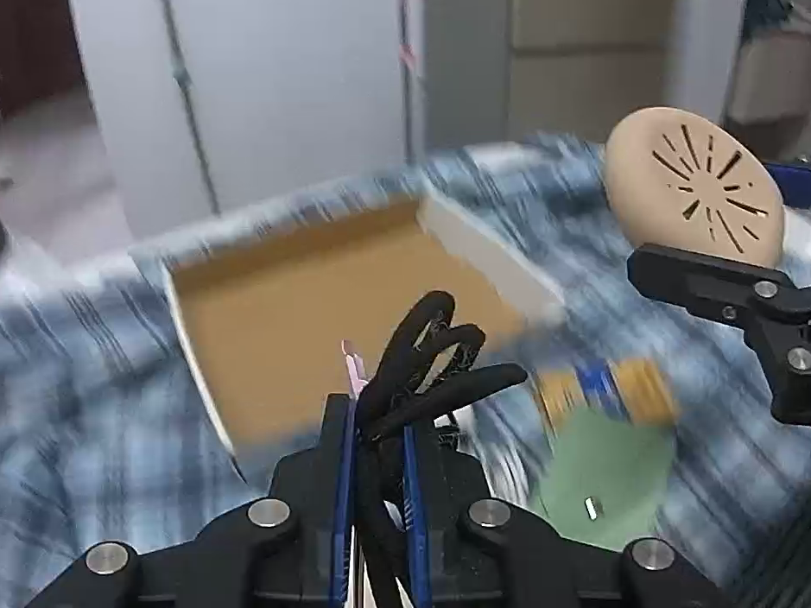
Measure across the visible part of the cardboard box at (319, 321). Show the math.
Real size ≈ 25.7 cm
Edges: (190, 366), (519, 252)
Size in the image = √((519 − 190)² + (366 − 252)²) = 348 px
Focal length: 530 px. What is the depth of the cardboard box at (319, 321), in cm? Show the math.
Depth = focal length × real size / size in the image = 530 × 25.7 / 348 = 39.1 cm
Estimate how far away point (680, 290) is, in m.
0.143
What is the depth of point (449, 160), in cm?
59.6
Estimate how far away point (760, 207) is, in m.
0.158
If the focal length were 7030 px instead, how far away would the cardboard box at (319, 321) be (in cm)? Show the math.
Depth = focal length × real size / size in the image = 7030 × 25.7 / 348 = 519.2 cm
